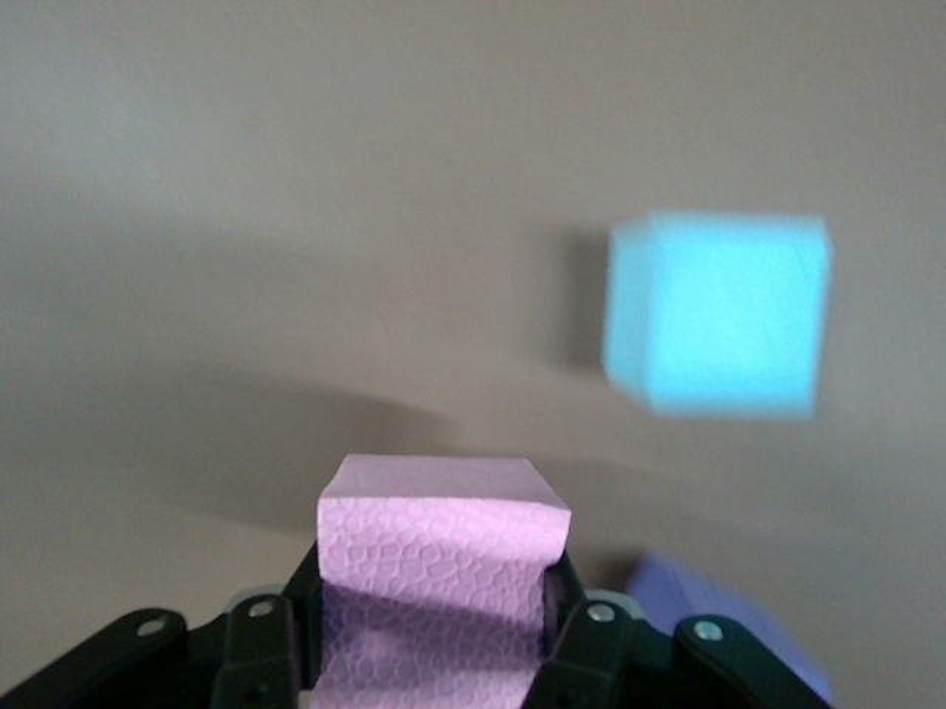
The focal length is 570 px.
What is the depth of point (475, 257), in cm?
24.6
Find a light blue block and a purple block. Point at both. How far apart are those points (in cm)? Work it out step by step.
Light blue block: at (720, 313), depth ≈ 19.5 cm
Purple block: at (674, 587), depth ≈ 25.7 cm
Gap across the image ≈ 11.8 cm
Depth gap = 25.7 − 19.5 = 6.2 cm
Total distance = √(gap across the image² + depth gap²) = √(11.8² + 6.2²) = 13.3 cm
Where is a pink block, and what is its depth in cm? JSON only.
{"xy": [444, 532], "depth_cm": 12.4}
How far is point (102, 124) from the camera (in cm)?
23.3
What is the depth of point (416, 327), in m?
0.249
